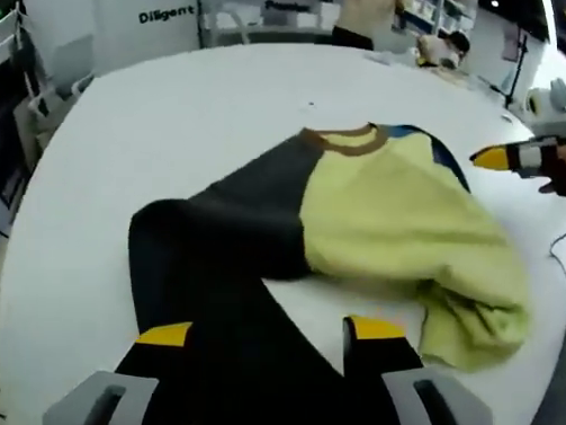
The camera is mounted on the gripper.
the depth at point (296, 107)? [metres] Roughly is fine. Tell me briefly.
Roughly 0.36 m.

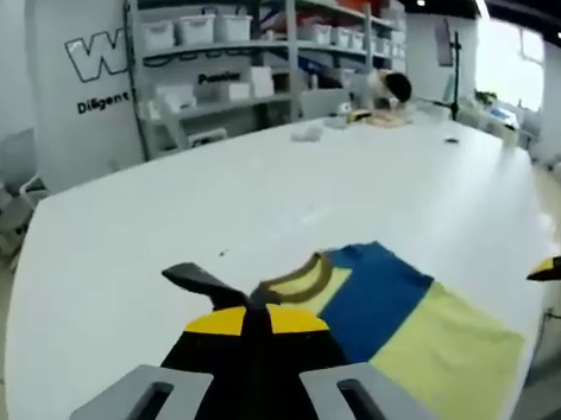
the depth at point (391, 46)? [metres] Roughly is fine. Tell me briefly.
Roughly 3.31 m.

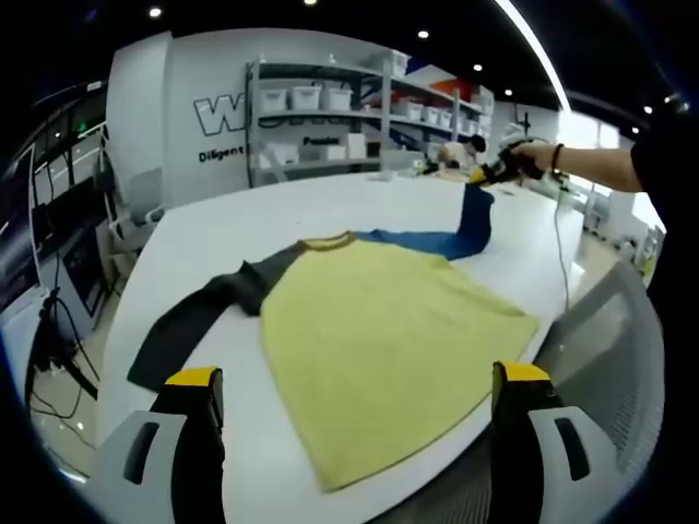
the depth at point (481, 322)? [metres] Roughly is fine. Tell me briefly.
Roughly 0.29 m.

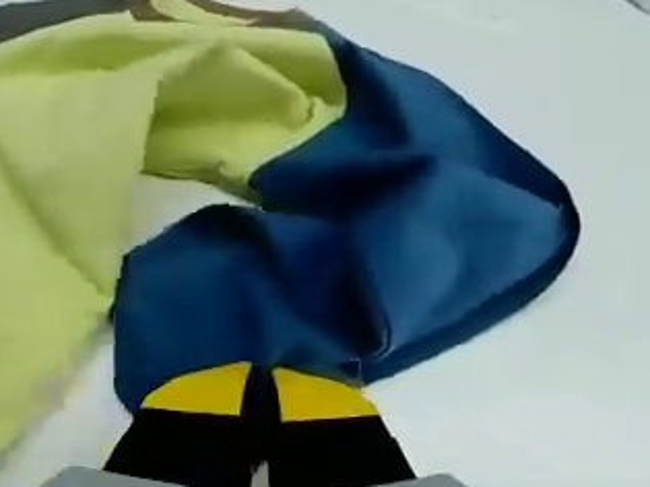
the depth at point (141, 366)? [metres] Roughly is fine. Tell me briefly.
Roughly 0.12 m.

